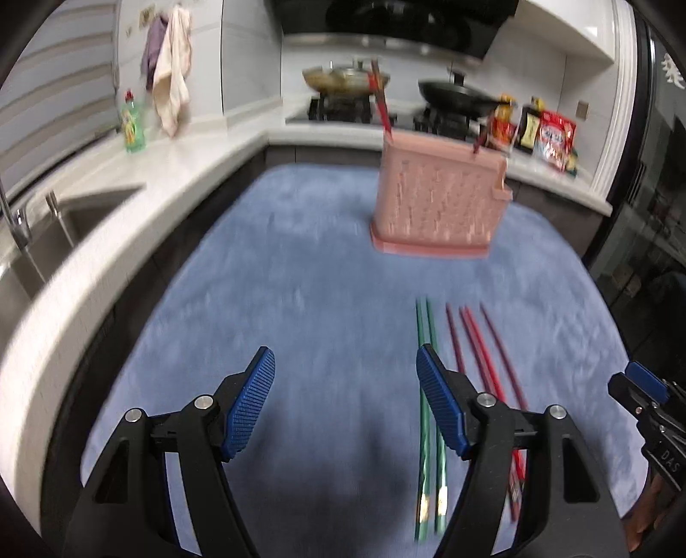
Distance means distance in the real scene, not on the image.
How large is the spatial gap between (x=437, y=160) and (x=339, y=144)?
0.48 metres

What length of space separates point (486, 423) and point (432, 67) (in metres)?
1.34

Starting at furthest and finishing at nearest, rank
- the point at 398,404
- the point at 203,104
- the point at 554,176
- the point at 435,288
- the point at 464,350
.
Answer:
1. the point at 554,176
2. the point at 203,104
3. the point at 435,288
4. the point at 464,350
5. the point at 398,404

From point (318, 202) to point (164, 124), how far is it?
64.2cm

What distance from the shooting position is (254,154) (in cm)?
59.3

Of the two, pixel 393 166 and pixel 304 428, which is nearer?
pixel 304 428

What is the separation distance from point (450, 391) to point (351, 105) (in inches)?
39.33

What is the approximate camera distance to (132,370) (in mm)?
187

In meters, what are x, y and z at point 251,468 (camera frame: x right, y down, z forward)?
(-0.069, 0.140, 0.150)

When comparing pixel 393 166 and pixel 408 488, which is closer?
pixel 408 488

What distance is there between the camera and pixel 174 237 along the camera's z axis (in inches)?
13.65

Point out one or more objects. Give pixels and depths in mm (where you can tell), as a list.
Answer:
- sink (51, 231)
- blue mat (300, 292): 281 mm
- white counter (137, 220): 272 mm
- red chopstick (380, 104): 259 mm
- pink slotted utensil basket (437, 197): 291 mm

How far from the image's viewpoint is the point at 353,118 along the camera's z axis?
30.14 inches

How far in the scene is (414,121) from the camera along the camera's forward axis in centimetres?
72.1

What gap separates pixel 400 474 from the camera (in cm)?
15.5

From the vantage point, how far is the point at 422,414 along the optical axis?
0.19 m

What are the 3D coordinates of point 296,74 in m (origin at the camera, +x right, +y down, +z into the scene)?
(-0.223, -0.953, 0.945)

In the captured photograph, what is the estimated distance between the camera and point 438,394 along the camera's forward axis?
0.09 metres
